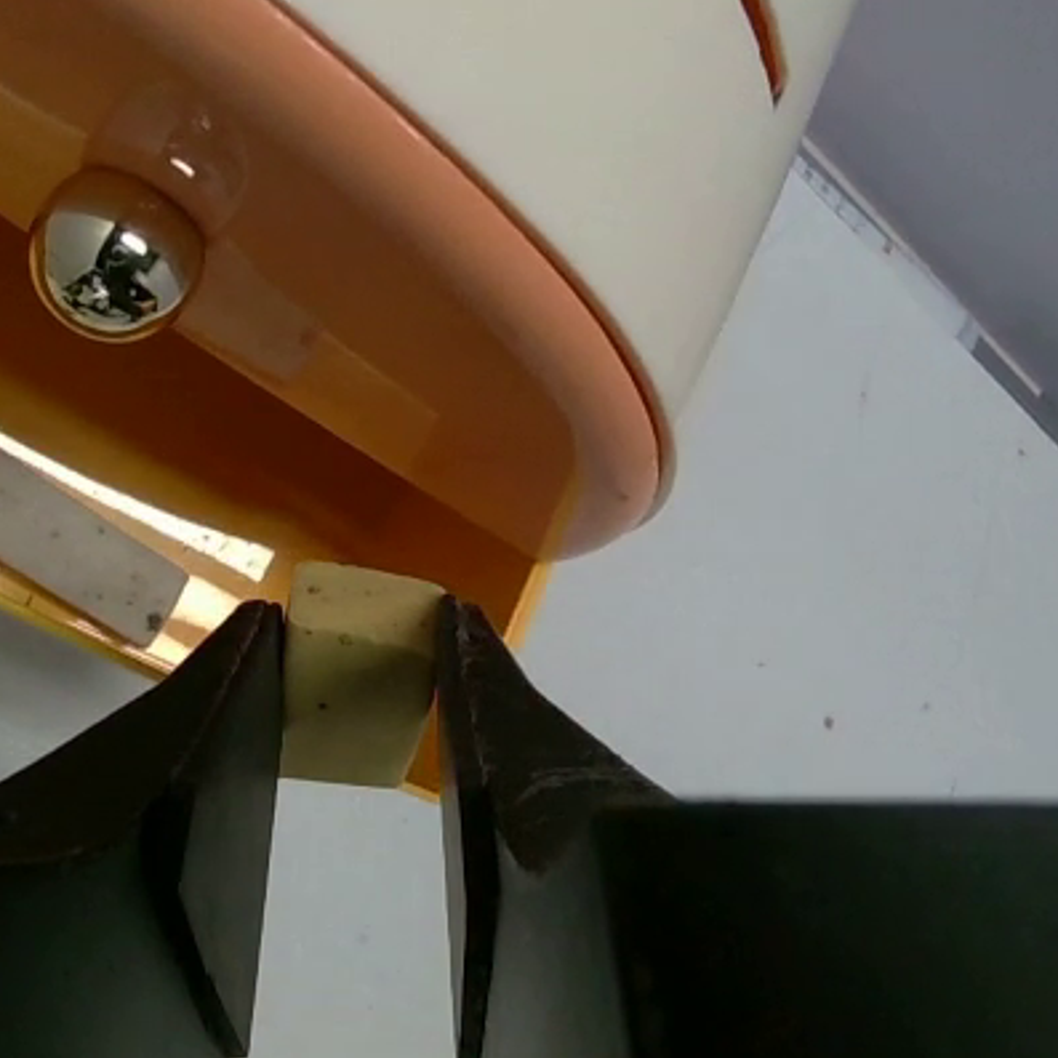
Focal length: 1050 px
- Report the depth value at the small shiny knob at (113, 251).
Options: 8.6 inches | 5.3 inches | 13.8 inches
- 5.3 inches
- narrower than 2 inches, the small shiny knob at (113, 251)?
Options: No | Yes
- Yes
